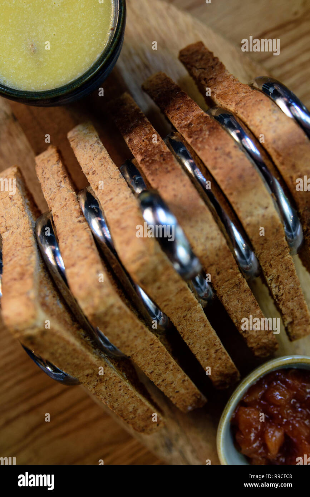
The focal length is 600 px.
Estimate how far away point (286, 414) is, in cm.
25.3
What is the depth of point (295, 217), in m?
0.22
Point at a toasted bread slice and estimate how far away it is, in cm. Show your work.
Location: (192, 219)
Endpoints: (121, 98), (270, 352)
Apparent size = sqrt((270 - 121)^2 + (352 - 98)^2) = 294 px
Real size: about 11.0 cm
Distance from the camera = focal length * real size / apparent size = 600 * 11.0 / 294 = 22.4 cm
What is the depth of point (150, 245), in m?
0.20
